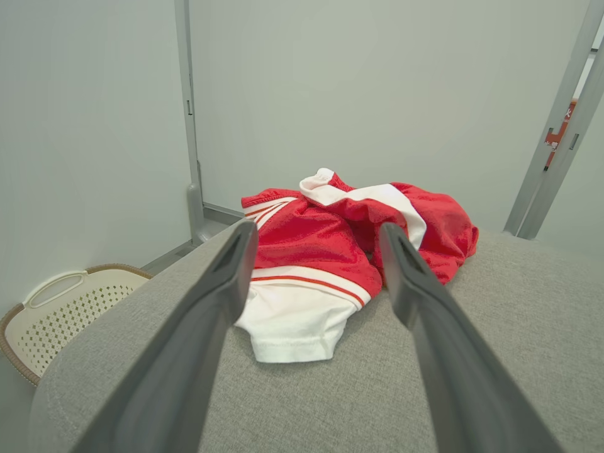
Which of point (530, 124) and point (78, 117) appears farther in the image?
point (530, 124)

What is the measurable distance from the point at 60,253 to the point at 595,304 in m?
0.853

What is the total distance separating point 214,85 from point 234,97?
0.083 metres

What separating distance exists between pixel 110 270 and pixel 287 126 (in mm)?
594

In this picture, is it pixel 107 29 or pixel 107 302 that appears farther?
pixel 107 302

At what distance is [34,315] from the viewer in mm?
586

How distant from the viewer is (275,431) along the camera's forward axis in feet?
0.712

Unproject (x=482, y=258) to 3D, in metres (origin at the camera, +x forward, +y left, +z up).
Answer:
(0.392, -0.234, -0.041)

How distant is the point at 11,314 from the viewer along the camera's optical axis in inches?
21.64

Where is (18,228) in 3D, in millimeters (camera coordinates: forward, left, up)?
(530, 496, -3)

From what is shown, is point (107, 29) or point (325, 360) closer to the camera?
point (325, 360)

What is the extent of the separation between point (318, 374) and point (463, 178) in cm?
69.6

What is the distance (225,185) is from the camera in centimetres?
110.3

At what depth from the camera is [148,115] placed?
677 millimetres

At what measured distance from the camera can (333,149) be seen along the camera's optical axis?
2.881ft

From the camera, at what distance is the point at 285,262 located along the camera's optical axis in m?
0.312

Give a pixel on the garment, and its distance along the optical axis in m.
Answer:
[334,251], 0.293 m

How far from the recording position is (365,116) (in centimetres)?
80.3
